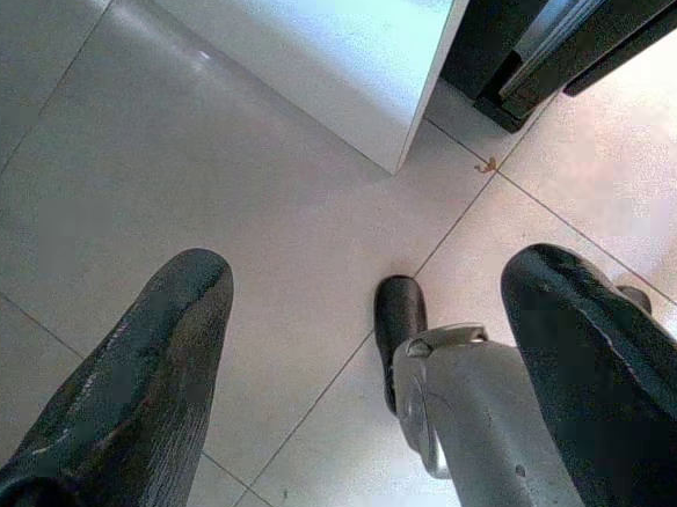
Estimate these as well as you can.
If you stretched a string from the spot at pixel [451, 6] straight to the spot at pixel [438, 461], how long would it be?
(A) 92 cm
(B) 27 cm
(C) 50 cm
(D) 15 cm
(B)
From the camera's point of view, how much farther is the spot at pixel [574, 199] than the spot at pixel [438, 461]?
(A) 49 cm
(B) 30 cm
(B)
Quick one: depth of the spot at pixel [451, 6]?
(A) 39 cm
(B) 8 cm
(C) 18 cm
(C)
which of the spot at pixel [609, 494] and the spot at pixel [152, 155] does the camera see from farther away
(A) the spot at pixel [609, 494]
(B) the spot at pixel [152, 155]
(B)
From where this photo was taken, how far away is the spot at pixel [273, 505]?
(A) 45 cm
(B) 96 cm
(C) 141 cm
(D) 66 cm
(D)
